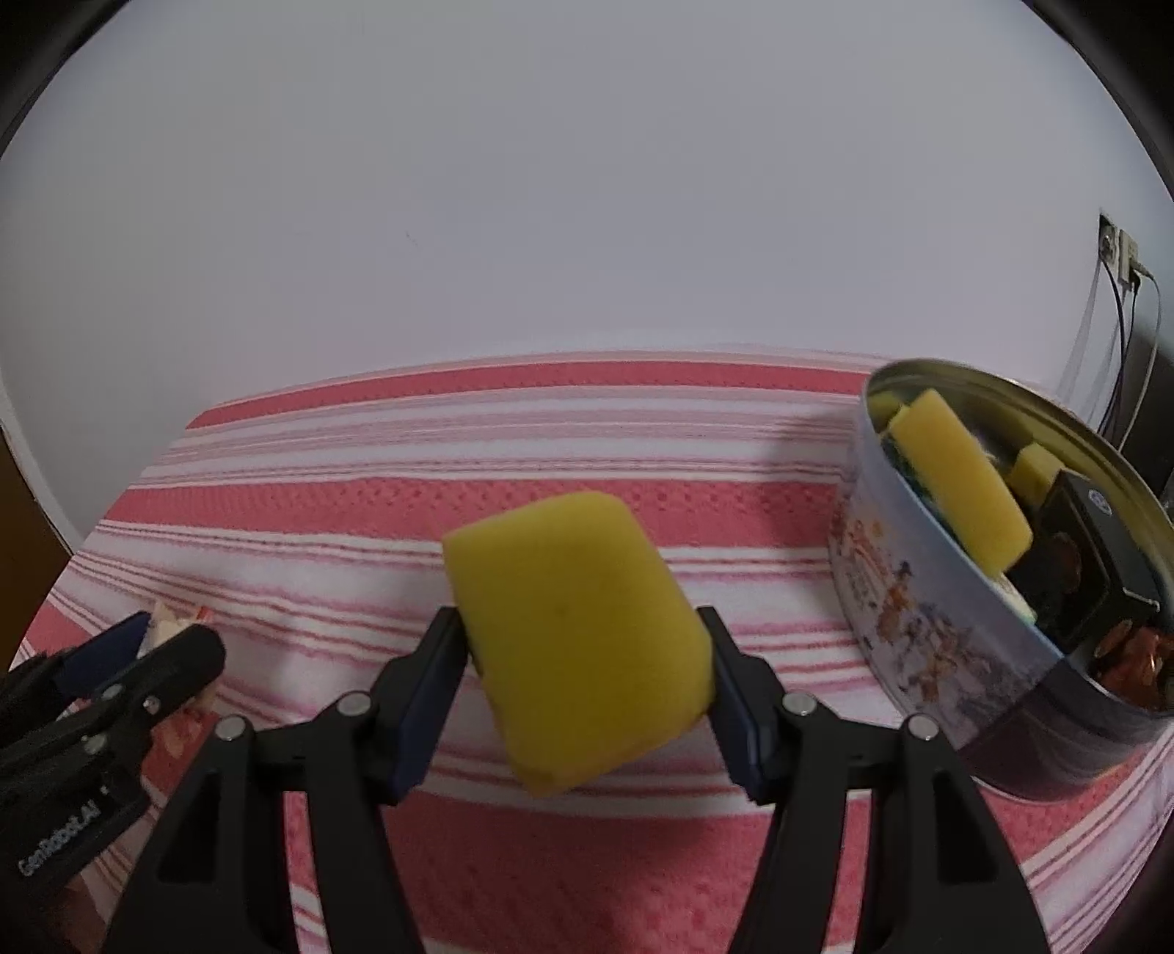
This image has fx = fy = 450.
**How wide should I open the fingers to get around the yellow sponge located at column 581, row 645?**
The yellow sponge located at column 581, row 645 has a width of 2.0 in.

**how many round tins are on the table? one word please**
one

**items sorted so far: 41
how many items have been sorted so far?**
41 items

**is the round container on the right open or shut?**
open, no lid on

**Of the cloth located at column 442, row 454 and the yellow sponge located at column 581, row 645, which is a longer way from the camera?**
Of the two, the cloth located at column 442, row 454 and the yellow sponge located at column 581, row 645, the farther is the cloth.

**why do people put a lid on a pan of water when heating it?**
so it boils faster

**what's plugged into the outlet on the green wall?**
the wall's white, not green; some cables are plugged in

